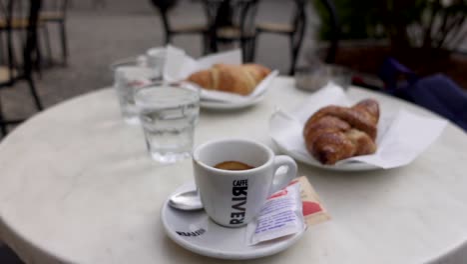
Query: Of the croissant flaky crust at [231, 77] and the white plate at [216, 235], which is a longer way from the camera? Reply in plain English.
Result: The croissant flaky crust is deeper.
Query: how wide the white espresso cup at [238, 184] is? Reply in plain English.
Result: My estimate is 3.5 in.
